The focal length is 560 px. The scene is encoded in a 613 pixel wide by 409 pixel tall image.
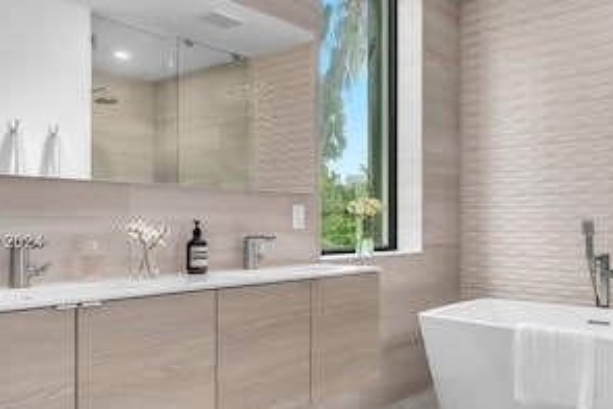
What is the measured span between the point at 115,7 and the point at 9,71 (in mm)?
451

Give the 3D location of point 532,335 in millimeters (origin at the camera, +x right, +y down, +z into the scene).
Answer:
(982, 568, 2245)

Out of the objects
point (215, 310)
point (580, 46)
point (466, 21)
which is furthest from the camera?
point (466, 21)

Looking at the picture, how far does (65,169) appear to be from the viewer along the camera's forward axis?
2167mm

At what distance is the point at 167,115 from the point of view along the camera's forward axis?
2.45 meters

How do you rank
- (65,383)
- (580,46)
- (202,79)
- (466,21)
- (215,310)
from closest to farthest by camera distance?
(65,383), (215,310), (202,79), (580,46), (466,21)

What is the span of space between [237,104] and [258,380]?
125 centimetres

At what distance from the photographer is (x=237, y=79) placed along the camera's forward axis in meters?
2.72

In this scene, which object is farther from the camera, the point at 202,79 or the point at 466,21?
the point at 466,21

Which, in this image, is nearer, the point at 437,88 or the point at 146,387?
the point at 146,387

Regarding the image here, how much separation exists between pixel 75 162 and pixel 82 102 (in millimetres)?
216

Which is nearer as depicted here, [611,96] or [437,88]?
[611,96]

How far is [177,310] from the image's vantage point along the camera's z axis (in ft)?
6.25

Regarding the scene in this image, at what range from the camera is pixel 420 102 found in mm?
3619

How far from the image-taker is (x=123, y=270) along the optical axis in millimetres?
2308

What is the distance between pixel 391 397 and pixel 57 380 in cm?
211

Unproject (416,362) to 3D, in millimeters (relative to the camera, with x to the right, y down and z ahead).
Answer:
(715, 1012, 3463)

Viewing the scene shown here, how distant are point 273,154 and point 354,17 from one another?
4.62 ft

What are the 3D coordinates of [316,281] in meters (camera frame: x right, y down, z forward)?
(0.06, 0.32, 2.32)

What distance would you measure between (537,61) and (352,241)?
65.1 inches

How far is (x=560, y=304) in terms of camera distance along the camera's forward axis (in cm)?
316

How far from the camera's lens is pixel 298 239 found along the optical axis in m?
2.86

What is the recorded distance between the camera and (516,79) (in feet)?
11.6
